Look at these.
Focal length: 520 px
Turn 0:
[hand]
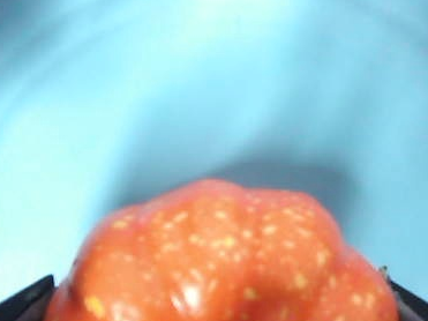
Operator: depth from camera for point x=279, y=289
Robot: 0.098 metres
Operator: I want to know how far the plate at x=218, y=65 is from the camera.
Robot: 0.156 metres
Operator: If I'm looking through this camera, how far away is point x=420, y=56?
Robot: 0.148 metres
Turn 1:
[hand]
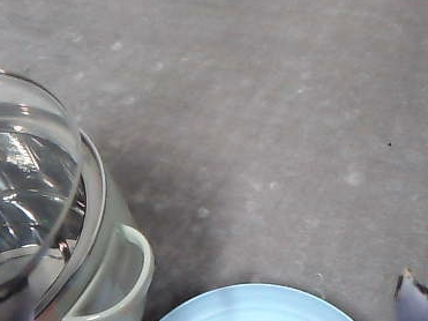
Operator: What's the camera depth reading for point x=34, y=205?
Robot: 0.445 metres
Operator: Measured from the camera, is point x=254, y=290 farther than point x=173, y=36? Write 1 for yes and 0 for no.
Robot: 0
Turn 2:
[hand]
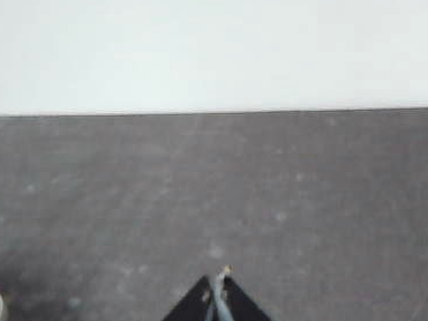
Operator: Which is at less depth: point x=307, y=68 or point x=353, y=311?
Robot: point x=353, y=311
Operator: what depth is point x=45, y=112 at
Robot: 0.883 metres
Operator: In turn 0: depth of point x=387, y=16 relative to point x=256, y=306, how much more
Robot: 0.049 metres
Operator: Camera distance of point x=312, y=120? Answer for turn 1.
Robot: 0.543 metres
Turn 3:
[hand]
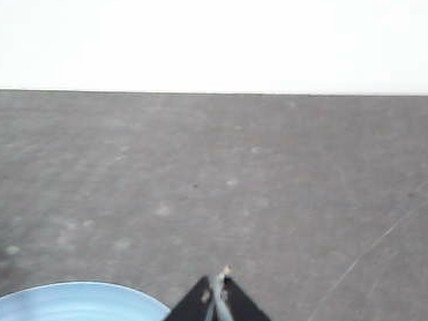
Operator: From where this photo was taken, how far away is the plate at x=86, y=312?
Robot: 0.386 metres
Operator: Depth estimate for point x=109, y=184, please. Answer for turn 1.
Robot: 0.348 metres
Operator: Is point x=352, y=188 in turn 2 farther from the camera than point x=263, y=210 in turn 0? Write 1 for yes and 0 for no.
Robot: 1
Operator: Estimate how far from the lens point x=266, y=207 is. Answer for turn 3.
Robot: 0.517 metres
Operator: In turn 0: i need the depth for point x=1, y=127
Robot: 0.151 metres
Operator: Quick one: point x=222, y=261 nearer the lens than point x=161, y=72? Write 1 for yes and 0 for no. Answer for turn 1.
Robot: 1
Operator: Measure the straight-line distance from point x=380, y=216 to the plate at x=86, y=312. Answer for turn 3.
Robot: 0.282 metres
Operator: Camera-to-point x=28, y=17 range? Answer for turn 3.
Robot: 0.817 metres
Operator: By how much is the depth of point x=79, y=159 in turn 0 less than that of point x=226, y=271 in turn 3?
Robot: 0.276 metres
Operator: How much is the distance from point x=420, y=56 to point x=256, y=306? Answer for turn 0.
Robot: 0.091 metres
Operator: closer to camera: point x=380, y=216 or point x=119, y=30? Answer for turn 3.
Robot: point x=380, y=216
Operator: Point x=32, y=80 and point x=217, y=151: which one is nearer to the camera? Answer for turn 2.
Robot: point x=217, y=151
